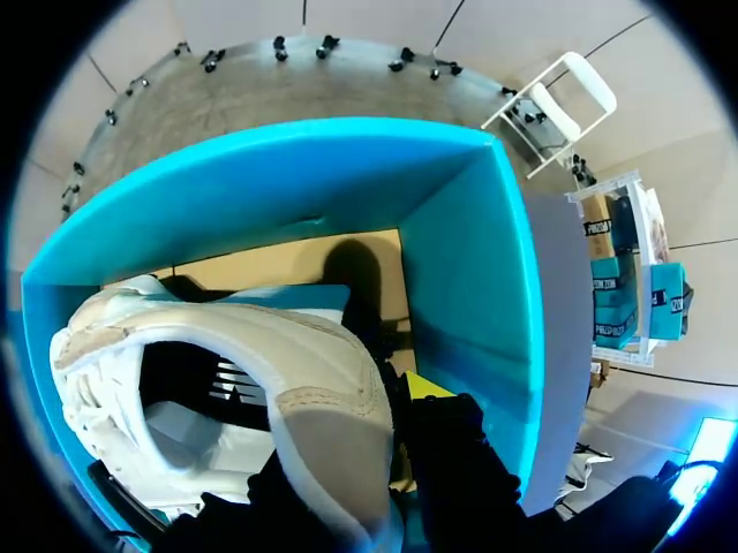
Going straight from the surface at (555, 346) to the surface at (514, 160) covers 1.46 m.
When the surface at (512, 210) and the surface at (360, 88) are compared by distance to the camera, the closer is the surface at (512, 210).
Along the camera's viewing axis, the surface at (555, 346) is 0.26 m out.
Weighing the surface at (257, 285) against the surface at (512, 283) for camera distance, the nearer is the surface at (512, 283).
